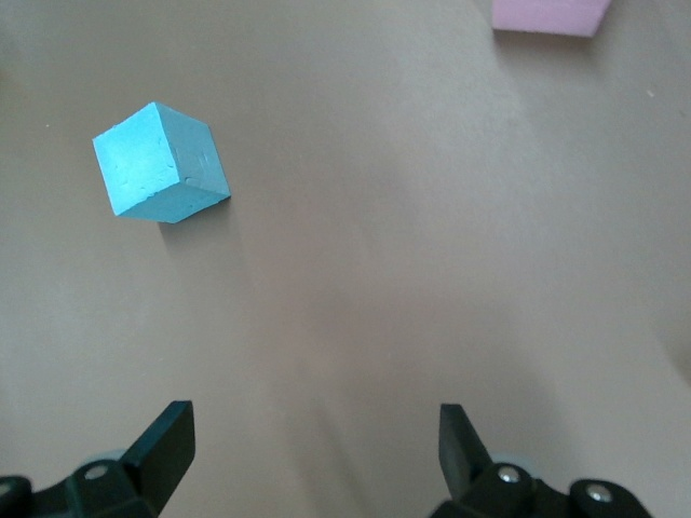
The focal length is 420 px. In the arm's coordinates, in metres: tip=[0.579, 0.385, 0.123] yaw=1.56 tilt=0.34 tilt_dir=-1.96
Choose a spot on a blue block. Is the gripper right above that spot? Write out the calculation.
Blue block: pixel (159, 162)
Going straight down, the gripper lands at: (390, 348)
Error right in the picture ≈ -0.144 m
Error up in the picture ≈ 0.128 m
Picture right, in the arm's axes = (cos(yaw), sin(yaw)) = (cos(1.56), sin(1.56)) = (0.011, 1.000)
Picture up, in the arm's axes = (-sin(yaw), cos(yaw)) = (-1.000, 0.011)
Move = error right × picture right + error up × picture up = -0.144 × (0.011, 1.000) + 0.128 × (-1.000, 0.011) = (-0.130, -0.143) m
Target = tip + move = (0.579, 0.385) + (-0.130, -0.143) = (0.449, 0.242) m
Length of the move = √((-0.130)² + (-0.143)²) = 0.193 m
Lined up (within 0.02 m)? 0.193 ≥ 0.02, so no
